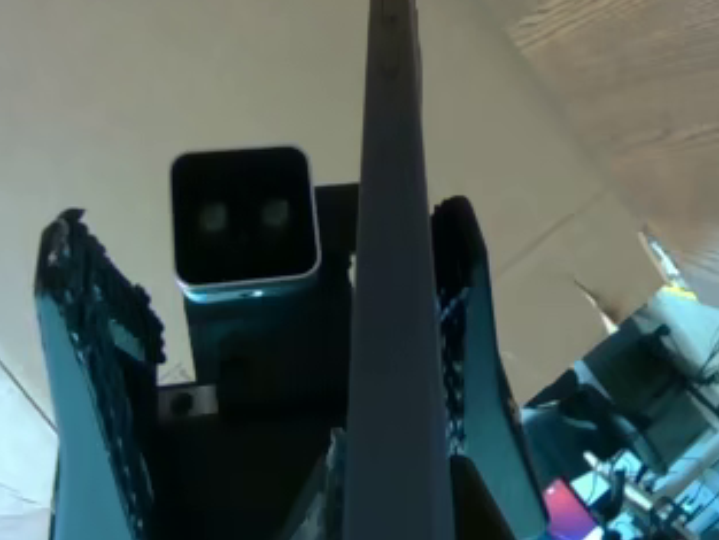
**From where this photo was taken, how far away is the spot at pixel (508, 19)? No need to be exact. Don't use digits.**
eight hundred one millimetres

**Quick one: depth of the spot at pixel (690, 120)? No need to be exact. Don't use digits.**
six hundred twenty-nine millimetres

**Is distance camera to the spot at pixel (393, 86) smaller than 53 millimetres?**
no

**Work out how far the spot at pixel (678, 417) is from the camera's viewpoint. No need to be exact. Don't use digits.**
three thousand five hundred forty millimetres

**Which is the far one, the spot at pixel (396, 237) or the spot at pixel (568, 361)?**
the spot at pixel (568, 361)

